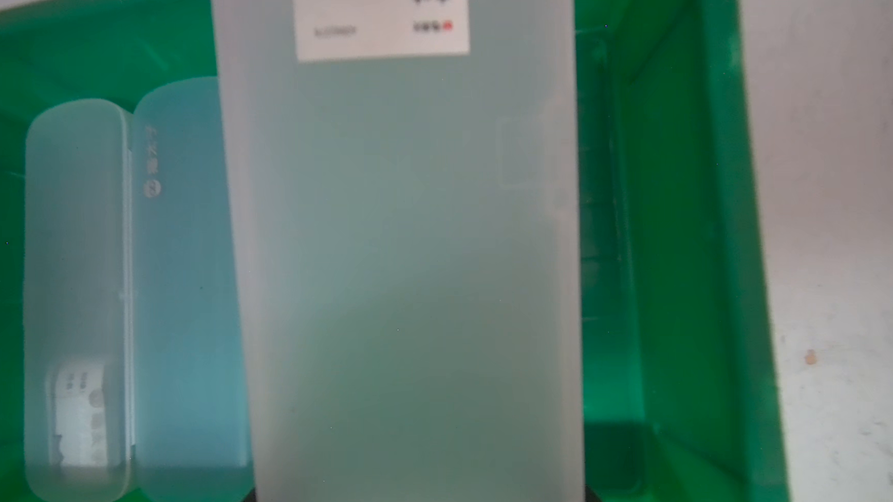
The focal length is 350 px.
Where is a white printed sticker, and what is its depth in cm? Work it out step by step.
Location: (384, 21)
Edges: (294, 26), (469, 22)
Apparent size = sqrt((469 - 294)^2 + (26 - 22)^2) = 175 px
True size ≈ 3.6 cm
Depth = focal length * true size / apparent size = 350 * 3.6 / 175 = 7.2 cm
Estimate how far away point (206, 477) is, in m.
0.19
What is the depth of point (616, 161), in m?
0.17
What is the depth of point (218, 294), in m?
0.19
